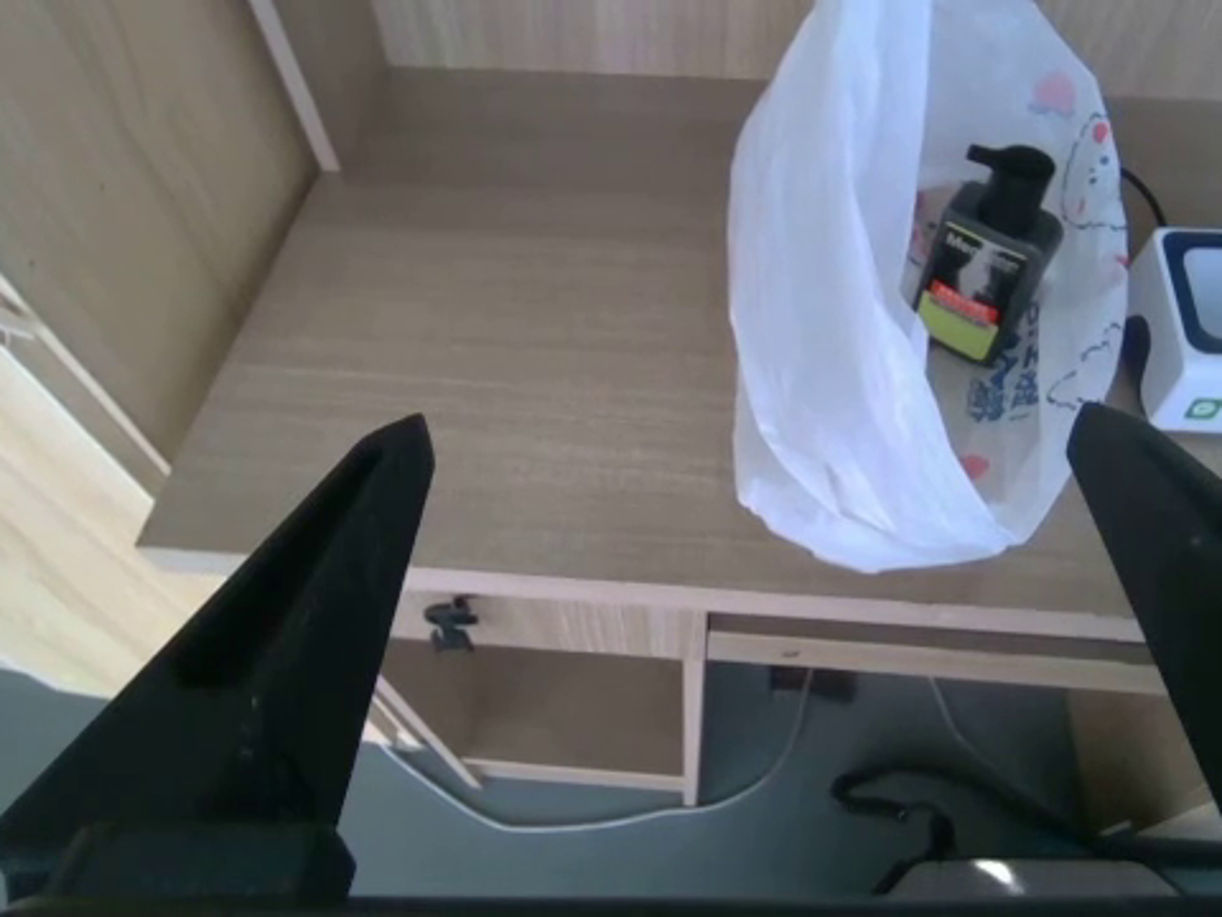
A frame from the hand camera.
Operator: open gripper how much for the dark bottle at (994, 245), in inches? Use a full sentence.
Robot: To grasp the dark bottle at (994, 245), the gripper must open about 2.3 inches.
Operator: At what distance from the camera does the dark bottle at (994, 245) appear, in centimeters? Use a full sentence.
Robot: The dark bottle at (994, 245) is at a depth of 46.6 centimeters.
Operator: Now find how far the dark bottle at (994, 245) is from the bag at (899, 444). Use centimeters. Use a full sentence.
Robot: As the crow flies, the bag at (899, 444) to the dark bottle at (994, 245) is 18.2 centimeters.
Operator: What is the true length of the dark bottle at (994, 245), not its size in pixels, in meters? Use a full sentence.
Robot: At full length, the dark bottle at (994, 245) measures close to 0.127 meters.
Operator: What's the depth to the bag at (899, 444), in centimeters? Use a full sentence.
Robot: From where the picture was taken, the bag at (899, 444) is about 35.3 centimeters away.
